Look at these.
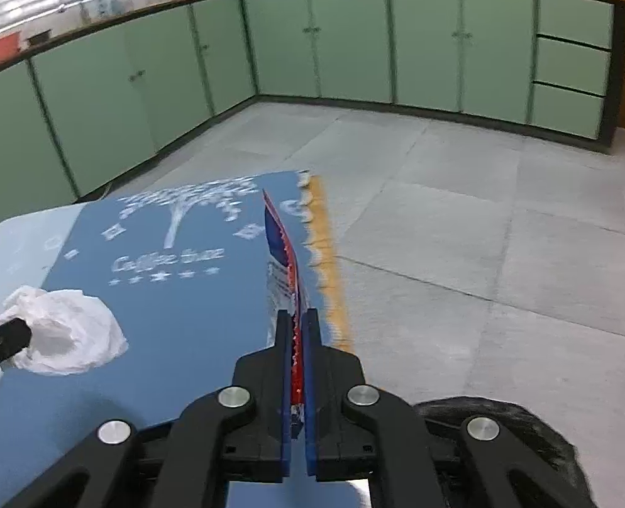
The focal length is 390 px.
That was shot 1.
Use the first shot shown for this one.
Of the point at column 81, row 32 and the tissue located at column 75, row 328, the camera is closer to the tissue located at column 75, row 328.
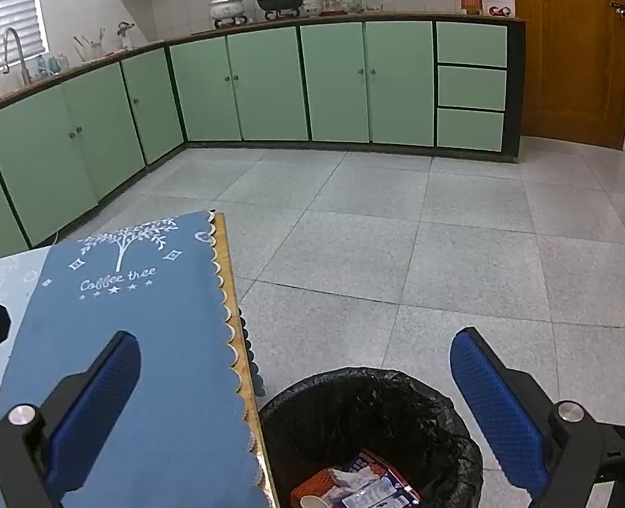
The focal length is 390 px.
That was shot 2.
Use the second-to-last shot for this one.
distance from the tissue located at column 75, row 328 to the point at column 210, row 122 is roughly 84.3 inches
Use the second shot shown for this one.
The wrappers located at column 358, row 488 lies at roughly 23.3 inches from the camera.
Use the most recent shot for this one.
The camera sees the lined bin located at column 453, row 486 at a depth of 17.5 inches.
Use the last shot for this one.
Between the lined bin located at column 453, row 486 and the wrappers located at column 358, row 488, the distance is 8.1 inches.
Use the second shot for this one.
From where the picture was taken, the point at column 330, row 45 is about 71.6 inches away.
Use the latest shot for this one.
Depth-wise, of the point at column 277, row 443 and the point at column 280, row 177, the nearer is the point at column 277, row 443.
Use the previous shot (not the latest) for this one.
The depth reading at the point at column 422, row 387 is 31.2 inches.
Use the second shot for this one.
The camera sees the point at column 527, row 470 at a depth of 2.7 inches.
